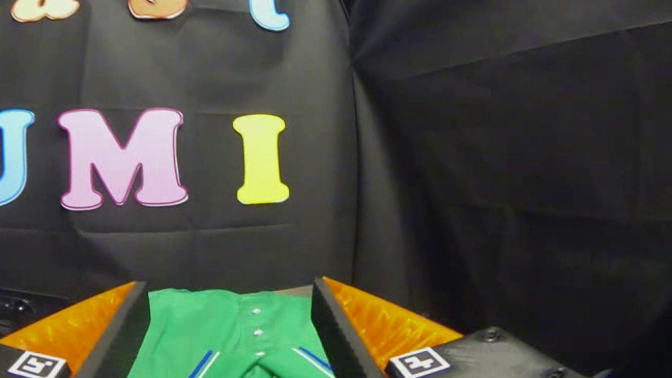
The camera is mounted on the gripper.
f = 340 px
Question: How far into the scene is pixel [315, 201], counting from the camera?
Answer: 104.7 cm

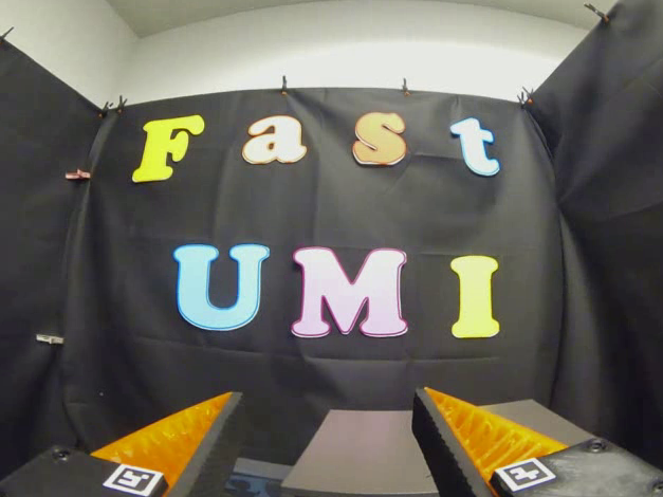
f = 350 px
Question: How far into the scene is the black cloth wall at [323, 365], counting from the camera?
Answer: 98.2 cm

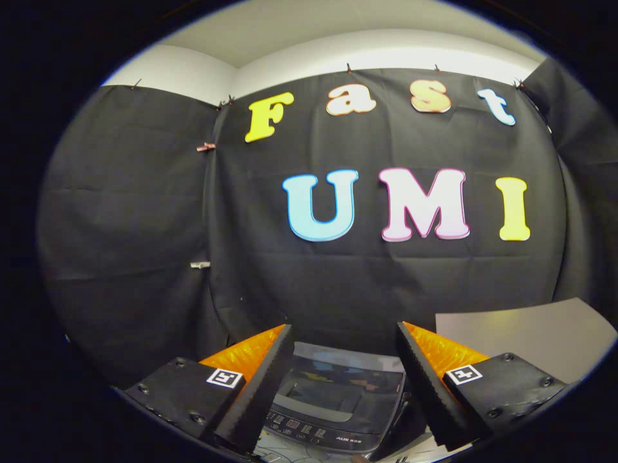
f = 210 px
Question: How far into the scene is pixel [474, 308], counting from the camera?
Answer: 60.4 cm

